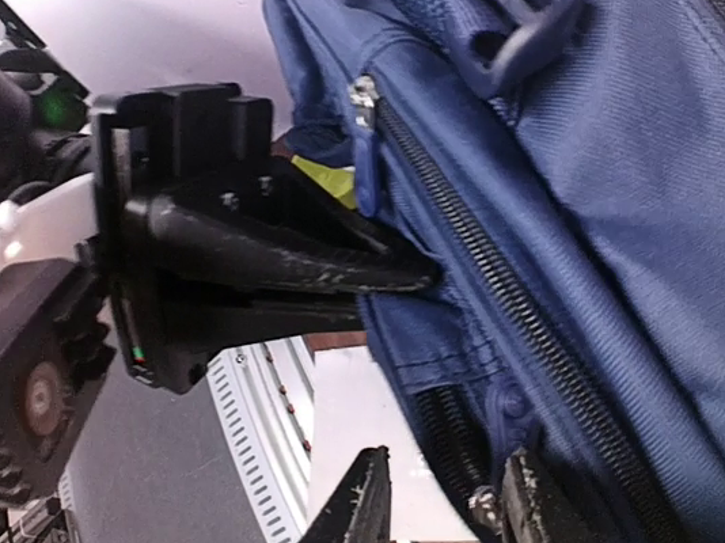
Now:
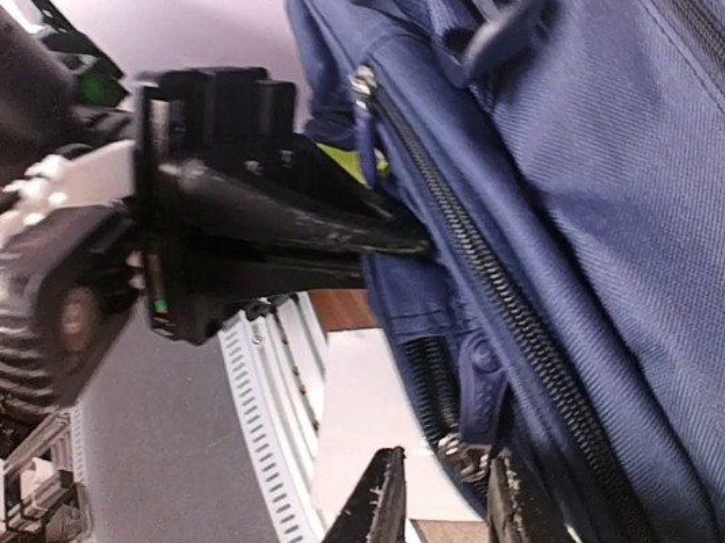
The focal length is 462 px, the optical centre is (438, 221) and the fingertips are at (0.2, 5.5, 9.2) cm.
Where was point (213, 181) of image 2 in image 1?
[186, 221]
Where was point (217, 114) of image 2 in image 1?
[185, 140]
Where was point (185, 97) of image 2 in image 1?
[148, 122]
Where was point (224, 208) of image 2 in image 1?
[200, 251]
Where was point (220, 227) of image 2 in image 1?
[197, 272]
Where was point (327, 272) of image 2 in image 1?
[320, 315]
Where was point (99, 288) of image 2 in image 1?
[67, 357]
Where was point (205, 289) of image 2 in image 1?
[185, 338]
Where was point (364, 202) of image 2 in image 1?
[356, 234]
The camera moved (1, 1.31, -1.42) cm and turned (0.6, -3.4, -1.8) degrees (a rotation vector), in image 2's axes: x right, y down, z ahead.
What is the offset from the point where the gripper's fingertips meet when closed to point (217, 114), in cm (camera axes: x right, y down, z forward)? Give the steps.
Same point in image 1: (185, 140)
Lens distortion: too large to triangulate
Depth ≈ 14.8 cm
Right of the camera ≈ -7.8 cm
Down from the camera ≈ -3.8 cm
From the fingertips = (right, down, depth) - fingertips = (-7.8, -3.8, 14.8) - (0.2, 5.5, 9.2) = (-8.0, -9.3, 5.6) cm
Between the fingers? no
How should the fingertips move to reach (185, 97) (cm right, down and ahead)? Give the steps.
Same point in image 1: (148, 122)
Lens distortion: too large to triangulate
Depth ≈ 13.4 cm
Right of the camera ≈ -8.4 cm
Down from the camera ≈ -4.1 cm
From the fingertips = (right, down, depth) - fingertips = (-8.4, -4.1, 13.4) - (0.2, 5.5, 9.2) = (-8.6, -9.6, 4.2) cm
Between the fingers? no
